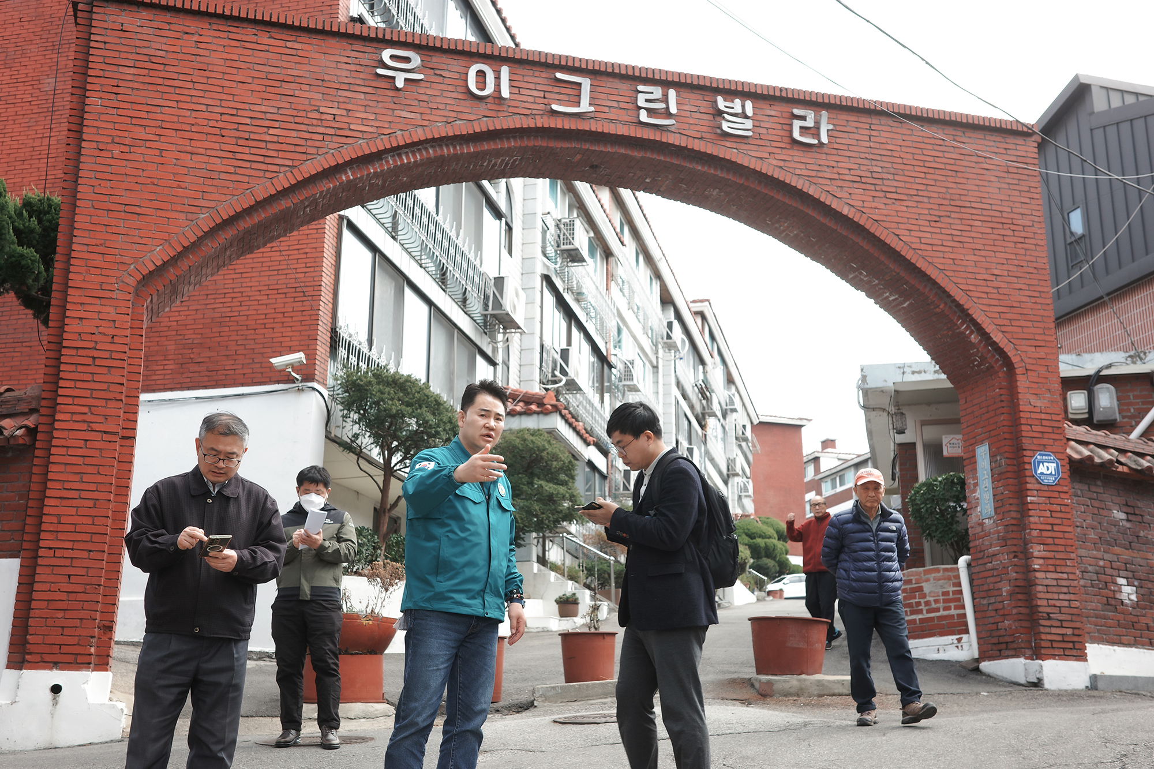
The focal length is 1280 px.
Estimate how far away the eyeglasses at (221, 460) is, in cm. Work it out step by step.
Edges: (202, 455), (241, 462)
Physical span ≈ 14.4 cm
Apparent span = √((241 - 202)² + (462 - 455)²) = 40 px
Distance = focal length · physical span / apparent span = 1280 · 14.4 / 40 = 460.8 cm
